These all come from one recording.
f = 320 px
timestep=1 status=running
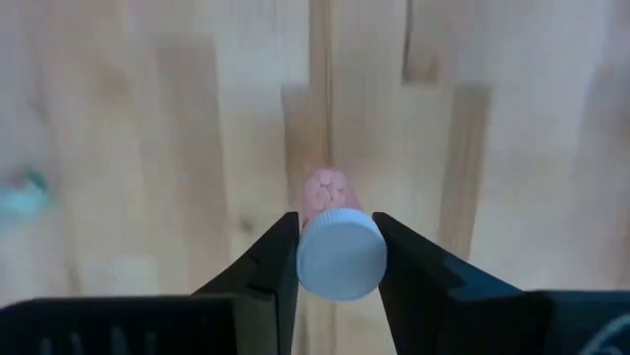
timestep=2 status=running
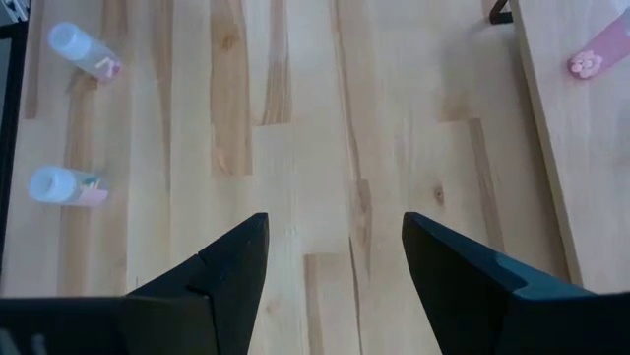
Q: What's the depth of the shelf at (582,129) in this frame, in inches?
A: 9.4 inches.
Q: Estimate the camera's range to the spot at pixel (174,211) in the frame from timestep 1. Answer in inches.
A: 6.7 inches.
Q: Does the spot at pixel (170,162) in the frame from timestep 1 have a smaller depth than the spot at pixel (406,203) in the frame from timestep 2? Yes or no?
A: Yes.
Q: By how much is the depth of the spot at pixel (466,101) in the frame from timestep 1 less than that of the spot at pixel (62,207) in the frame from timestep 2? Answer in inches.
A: 7.3 inches.
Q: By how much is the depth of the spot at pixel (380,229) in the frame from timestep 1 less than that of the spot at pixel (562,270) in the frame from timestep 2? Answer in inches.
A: 6.8 inches.
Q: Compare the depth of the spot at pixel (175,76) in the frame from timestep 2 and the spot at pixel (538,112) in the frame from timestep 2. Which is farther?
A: The spot at pixel (175,76) in the frame from timestep 2.
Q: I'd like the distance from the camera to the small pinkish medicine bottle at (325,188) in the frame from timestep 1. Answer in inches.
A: 5.1 inches.
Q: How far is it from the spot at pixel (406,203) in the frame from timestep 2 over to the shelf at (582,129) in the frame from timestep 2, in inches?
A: 5.7 inches.
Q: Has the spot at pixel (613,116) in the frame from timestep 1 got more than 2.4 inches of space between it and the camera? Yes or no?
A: Yes.
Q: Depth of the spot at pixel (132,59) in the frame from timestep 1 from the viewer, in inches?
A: 5.9 inches.
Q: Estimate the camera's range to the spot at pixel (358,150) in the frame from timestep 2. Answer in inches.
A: 12.1 inches.
